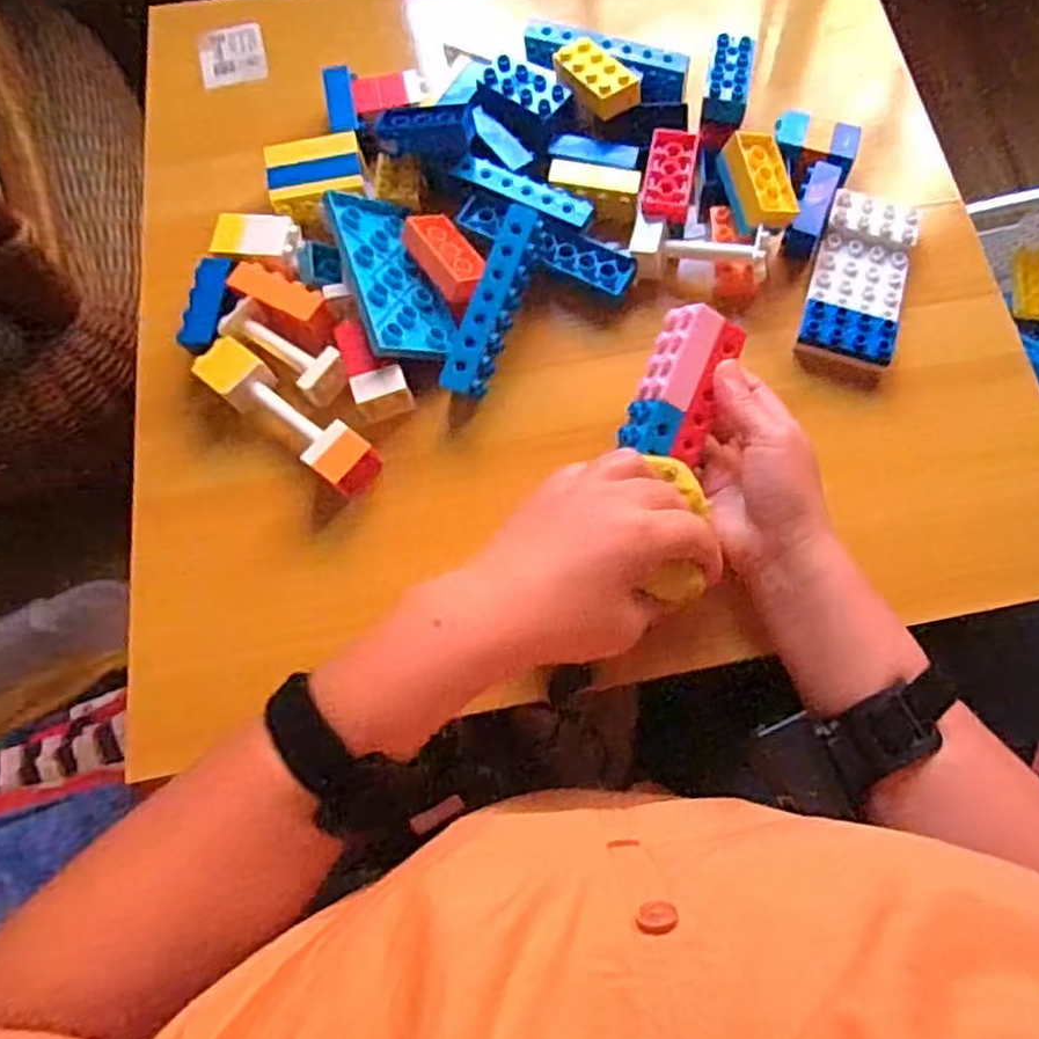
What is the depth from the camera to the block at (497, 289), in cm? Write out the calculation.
Edges: (529, 208), (456, 397)
True size parallel to the image plane ~ 13.1 cm
Size in pixels = sqrt((529 - 456)**2 + (397 - 208)**2) = 203 px
Focal length ~ 790 px
Depth = focal length * true size / size in pixels = 790 * 13.1 / 203 = 51.0 cm
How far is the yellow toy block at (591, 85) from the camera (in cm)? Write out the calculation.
Edges: (574, 40), (625, 112)
True size parallel to the image plane ~ 6.3 cm
Size in pixels = sqrt((625 - 574)**2 + (112 - 40)**2) = 88 px
Depth = focal length * true size / size in pixels = 790 * 6.3 / 88 = 56.6 cm
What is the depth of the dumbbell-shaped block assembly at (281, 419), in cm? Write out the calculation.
Edges: (208, 349), (371, 483)
True size parallel to the image plane ~ 13.2 cm
Size in pixels = sqrt((371 - 208)**2 + (483 - 349)**2) = 211 px
Depth = focal length * true size / size in pixels = 790 * 13.2 / 211 = 49.4 cm
